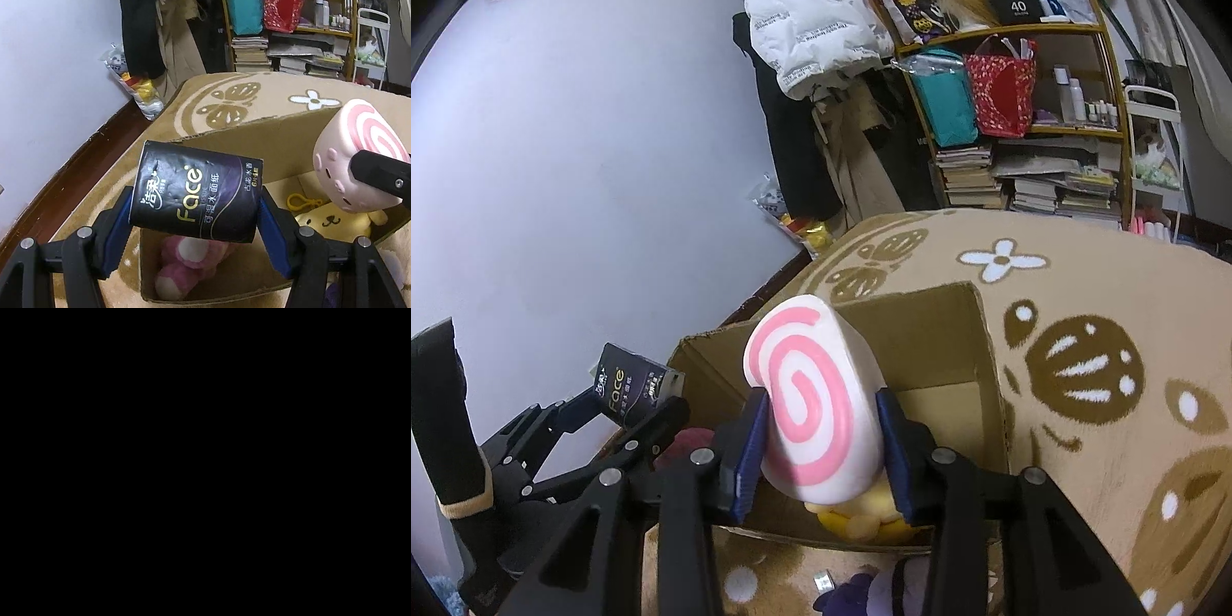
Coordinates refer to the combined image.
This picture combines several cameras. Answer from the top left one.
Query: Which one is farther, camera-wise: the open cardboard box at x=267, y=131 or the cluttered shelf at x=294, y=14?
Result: the cluttered shelf
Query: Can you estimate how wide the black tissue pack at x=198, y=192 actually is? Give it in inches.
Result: ~1.7 inches
